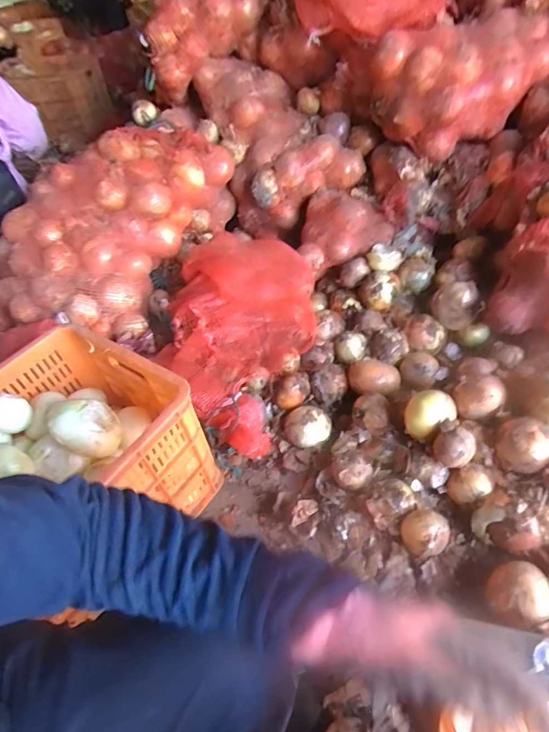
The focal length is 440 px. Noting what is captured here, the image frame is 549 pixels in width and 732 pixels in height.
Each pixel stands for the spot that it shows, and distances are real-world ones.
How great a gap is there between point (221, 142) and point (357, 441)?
0.962 m

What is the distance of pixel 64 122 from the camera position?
234.8 cm

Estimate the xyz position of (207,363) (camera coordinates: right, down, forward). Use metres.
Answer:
(-0.156, -0.004, 1.051)

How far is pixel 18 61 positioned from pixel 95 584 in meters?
2.680

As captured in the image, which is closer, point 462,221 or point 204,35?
point 462,221

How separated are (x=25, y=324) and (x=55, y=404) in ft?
1.468

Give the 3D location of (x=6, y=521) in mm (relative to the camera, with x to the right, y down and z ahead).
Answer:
(-175, 103, 290)

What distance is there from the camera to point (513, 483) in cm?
76.0

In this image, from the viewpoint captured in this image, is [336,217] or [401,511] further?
[336,217]

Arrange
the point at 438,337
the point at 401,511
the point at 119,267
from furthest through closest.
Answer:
the point at 119,267 → the point at 438,337 → the point at 401,511

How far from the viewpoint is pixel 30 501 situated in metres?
0.320

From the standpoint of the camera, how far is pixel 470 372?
941 millimetres

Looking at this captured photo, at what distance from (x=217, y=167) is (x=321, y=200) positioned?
31.2 cm

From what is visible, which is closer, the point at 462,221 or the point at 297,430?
the point at 297,430

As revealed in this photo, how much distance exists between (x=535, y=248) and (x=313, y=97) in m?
0.888

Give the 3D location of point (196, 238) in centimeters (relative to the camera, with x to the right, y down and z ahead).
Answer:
(-23.9, -39.2, 138.7)

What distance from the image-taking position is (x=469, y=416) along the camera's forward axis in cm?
82.2

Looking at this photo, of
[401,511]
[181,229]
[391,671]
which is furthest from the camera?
[181,229]

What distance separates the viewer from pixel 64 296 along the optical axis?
1.120m

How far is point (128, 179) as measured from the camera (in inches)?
47.44

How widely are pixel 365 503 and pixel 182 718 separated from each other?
546 mm

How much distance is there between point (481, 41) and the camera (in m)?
1.110

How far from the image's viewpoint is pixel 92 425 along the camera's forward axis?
0.763m
